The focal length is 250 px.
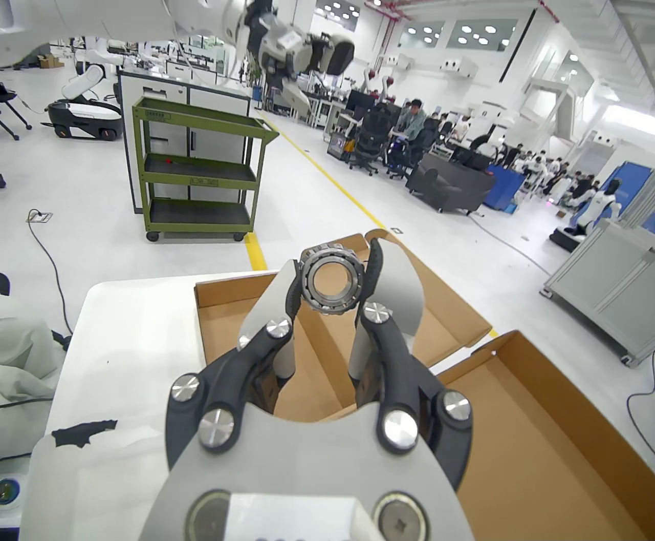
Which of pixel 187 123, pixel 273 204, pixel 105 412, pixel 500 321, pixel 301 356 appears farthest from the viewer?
pixel 273 204

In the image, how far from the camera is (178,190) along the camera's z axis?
5.312 ft

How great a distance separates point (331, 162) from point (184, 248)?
8.491ft

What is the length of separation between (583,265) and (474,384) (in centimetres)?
216.5

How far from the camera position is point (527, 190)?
4.182m

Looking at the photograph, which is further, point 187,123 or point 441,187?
point 441,187

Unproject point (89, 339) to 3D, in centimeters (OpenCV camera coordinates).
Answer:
(-41.1, 14.3, 41.1)

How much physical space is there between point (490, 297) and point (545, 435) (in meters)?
1.806

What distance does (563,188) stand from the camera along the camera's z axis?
13.860 ft

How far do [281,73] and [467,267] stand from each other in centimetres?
219.9

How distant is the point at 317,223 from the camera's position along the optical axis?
2.059 meters

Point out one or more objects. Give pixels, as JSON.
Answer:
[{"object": "steel roller bearing", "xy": [332, 283]}]

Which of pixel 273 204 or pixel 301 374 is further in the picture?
pixel 273 204

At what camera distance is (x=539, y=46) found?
159.86 inches

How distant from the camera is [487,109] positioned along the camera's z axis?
2522 millimetres

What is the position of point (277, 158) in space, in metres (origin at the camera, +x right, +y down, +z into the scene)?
(-0.566, -1.292, 3.114)

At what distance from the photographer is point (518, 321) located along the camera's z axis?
1632 mm

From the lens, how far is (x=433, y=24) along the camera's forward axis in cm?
525.3
